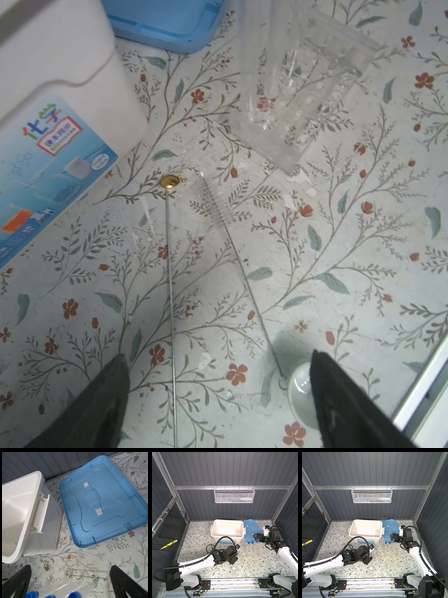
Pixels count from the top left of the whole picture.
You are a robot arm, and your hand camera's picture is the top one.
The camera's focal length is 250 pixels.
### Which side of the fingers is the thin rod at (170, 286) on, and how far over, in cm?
Estimate: 4.3 centimetres to the left.

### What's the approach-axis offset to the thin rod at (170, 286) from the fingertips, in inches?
5.0 inches or so.

